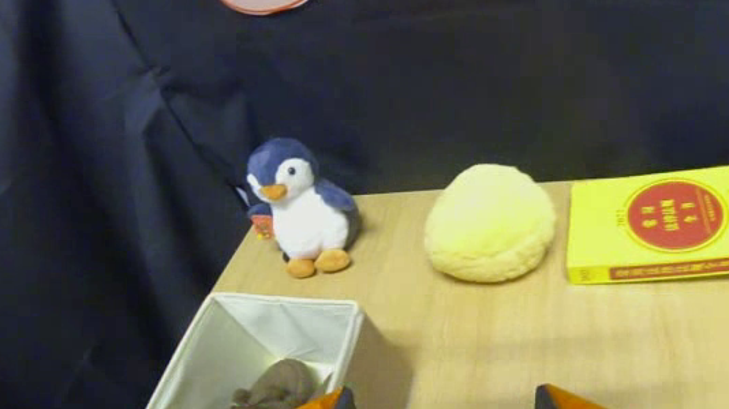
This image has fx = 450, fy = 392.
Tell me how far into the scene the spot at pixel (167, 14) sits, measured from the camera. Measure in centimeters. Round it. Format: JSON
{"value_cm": 84}
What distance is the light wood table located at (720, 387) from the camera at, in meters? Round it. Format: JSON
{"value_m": 0.31}
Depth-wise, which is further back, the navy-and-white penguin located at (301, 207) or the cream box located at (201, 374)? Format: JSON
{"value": "navy-and-white penguin"}
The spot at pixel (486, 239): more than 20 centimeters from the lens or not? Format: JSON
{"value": true}
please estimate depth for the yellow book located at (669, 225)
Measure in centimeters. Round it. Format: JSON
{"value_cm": 45}
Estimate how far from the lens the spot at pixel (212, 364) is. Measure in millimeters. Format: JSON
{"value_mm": 442}
